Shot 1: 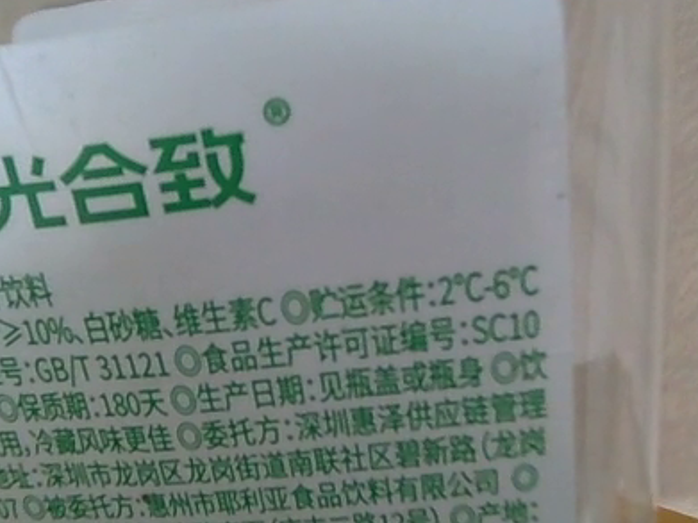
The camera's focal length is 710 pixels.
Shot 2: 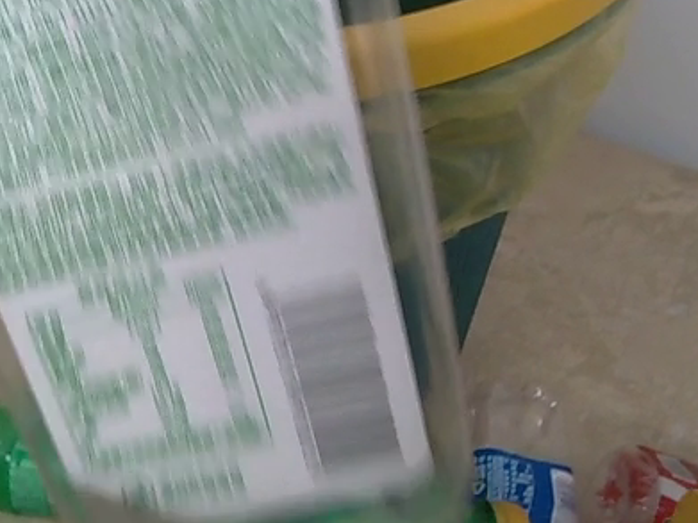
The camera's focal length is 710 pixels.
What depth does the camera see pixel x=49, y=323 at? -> 9.2 cm
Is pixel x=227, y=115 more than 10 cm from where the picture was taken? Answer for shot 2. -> No
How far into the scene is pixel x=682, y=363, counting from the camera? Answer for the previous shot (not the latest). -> 9.4 cm
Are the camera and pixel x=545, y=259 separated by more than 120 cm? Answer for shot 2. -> No
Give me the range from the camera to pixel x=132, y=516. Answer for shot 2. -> 10.3 cm
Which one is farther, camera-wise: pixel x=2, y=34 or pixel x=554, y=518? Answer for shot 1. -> Pixel x=2, y=34
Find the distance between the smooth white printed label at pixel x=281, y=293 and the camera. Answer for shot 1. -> 4.9 cm
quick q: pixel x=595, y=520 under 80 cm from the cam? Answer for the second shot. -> Yes
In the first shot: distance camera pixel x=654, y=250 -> 8.9 cm
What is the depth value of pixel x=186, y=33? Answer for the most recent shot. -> 8.2 cm
